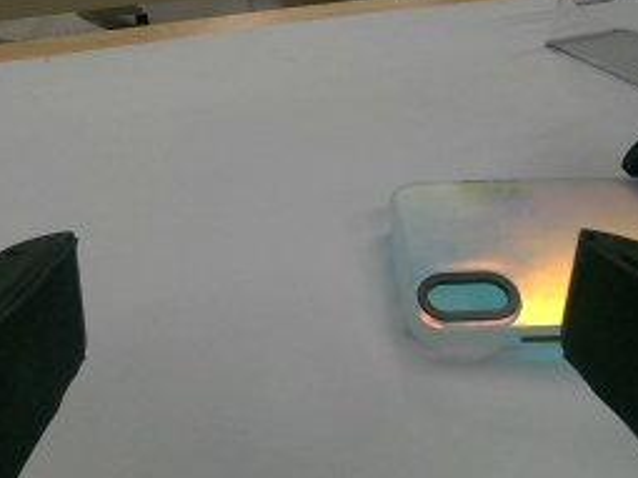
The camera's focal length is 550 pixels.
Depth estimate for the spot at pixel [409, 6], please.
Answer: Looks like 56.5 centimeters.
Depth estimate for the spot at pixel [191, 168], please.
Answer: Looks like 26.7 centimeters.
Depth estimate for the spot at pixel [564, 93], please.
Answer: Looks like 36.9 centimeters.
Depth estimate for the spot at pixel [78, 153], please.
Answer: Looks like 27.0 centimeters.
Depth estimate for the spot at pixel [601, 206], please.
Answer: Looks like 21.8 centimeters.
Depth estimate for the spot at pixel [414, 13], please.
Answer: Looks like 48.1 centimeters.
